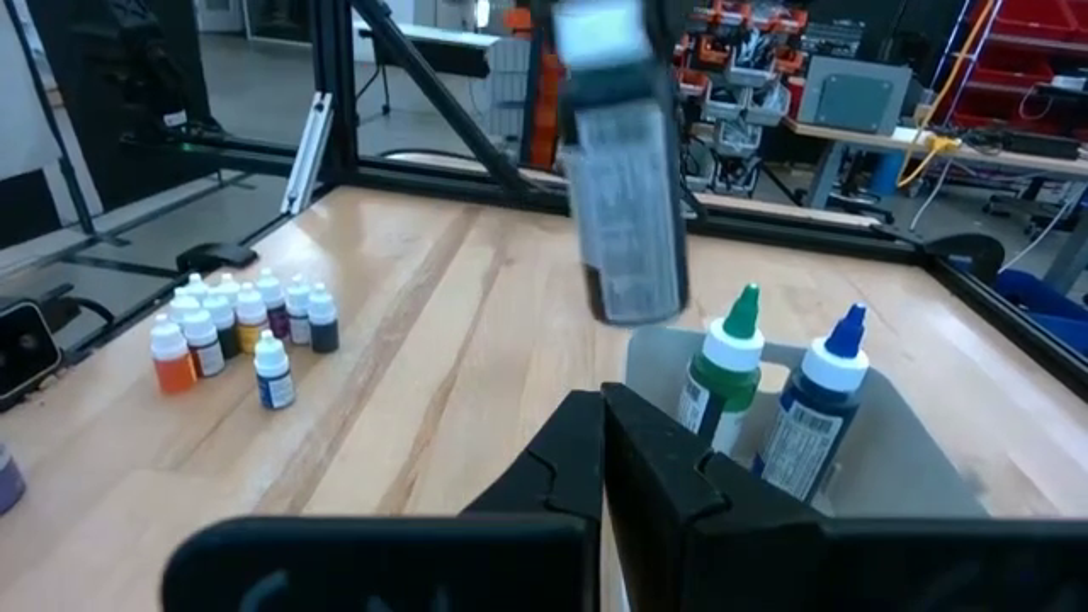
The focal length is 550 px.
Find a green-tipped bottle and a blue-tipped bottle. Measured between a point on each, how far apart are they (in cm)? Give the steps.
Green-tipped bottle: pixel (723, 371), depth ≈ 26.8 cm
Blue-tipped bottle: pixel (818, 402), depth ≈ 26.4 cm
Offset across the image ≈ 4.7 cm
Depth offset = 26.8 - 26.4 = 0.4 cm
Distance = √(offset across the image² + depth offset²) = √(4.7² + 0.4²) = 4.7 cm
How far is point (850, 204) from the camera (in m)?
3.25
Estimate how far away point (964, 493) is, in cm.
22.2
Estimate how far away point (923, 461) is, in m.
0.25
